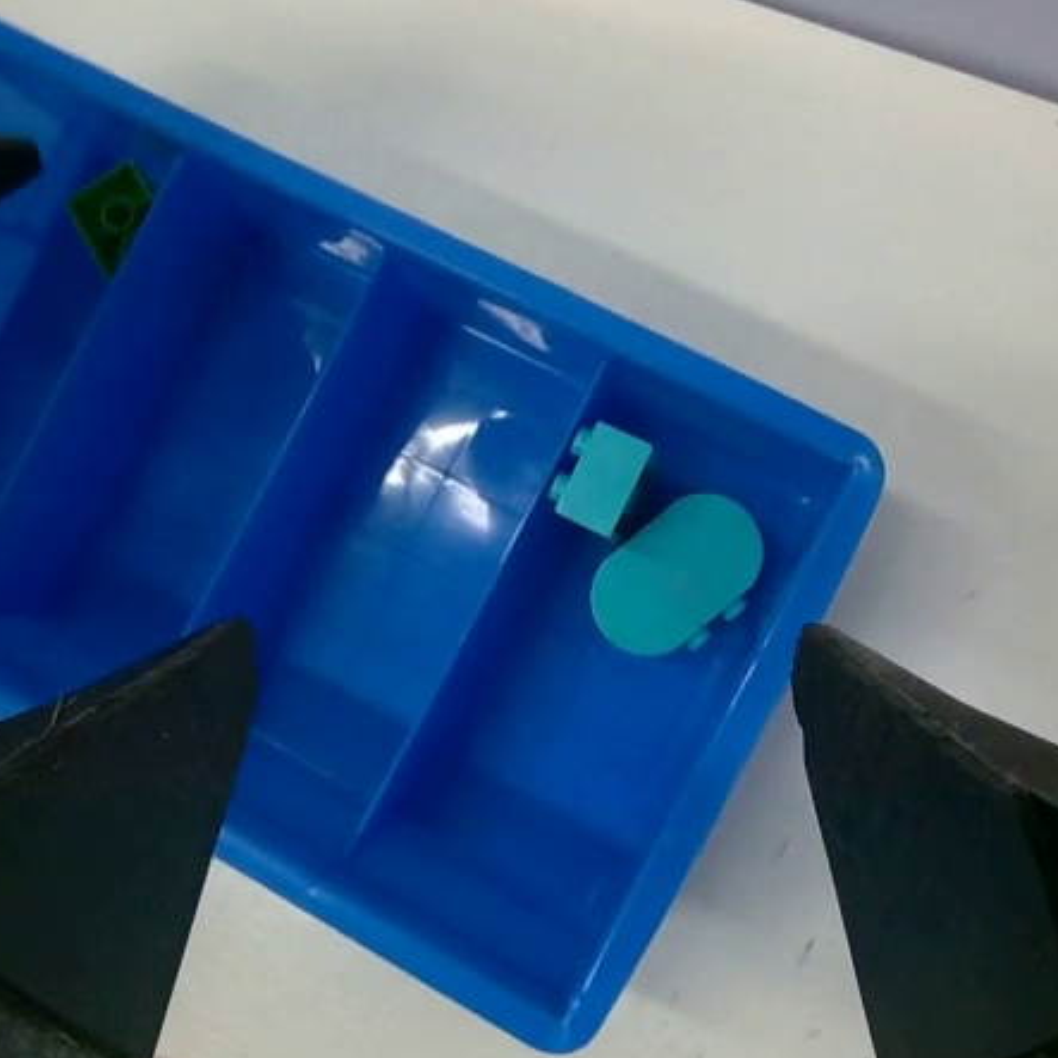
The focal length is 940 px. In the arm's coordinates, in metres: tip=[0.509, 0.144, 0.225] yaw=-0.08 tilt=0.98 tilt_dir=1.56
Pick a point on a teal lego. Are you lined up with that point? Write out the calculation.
Teal lego: pixel (686, 569)
Going straight down, the gripper lands at: (601, 631)
Gap right in the picture ≈ 0.028 m
Gap up in the picture ≈ 0.020 m
Picture right, in the arm's axes = (cos(yaw), sin(yaw)) = (cos(-0.08), sin(-0.08)) = (0.997, -0.080)
Picture up, in the arm's axes = (-sin(yaw), cos(yaw)) = (0.080, 0.997)
Move = gap right · picture right + gap up · picture up = 0.028 · (0.997, -0.080) + 0.020 · (0.080, 0.997) = (0.030, 0.018) m
Goal = tip + move = (0.509, 0.144) + (0.030, 0.018) = (0.539, 0.162) m
Distance to move = √(0.030² + 0.018²) = 0.035 m
Lined up (within 0.02 m)? 0.035 ≥ 0.02, so no
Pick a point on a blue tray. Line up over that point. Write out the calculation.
Blue tray: pixel (299, 426)
Going straight down, the gripper lands at: (601, 631)
Gap right in the picture ≈ -0.098 m
Gap up in the picture ≈ 0.067 m
Picture right, in the arm's axes = (cos(yaw), sin(yaw)) = (cos(-0.08), sin(-0.08)) = (0.997, -0.080)
Picture up, in the arm's axes = (-sin(yaw), cos(yaw)) = (0.080, 0.997)
Move = gap right · picture right + gap up · picture up = -0.098 · (0.997, -0.080) + 0.067 · (0.080, 0.997) = (-0.092, 0.075) m
Goal = tip + move = (0.509, 0.144) + (-0.092, 0.075) = (0.417, 0.219) m
Distance to move = √((-0.092)² + 0.075²) = 0.119 m
Lined up to begin with (within 0.02 m)? 0.119 ≥ 0.02, so no
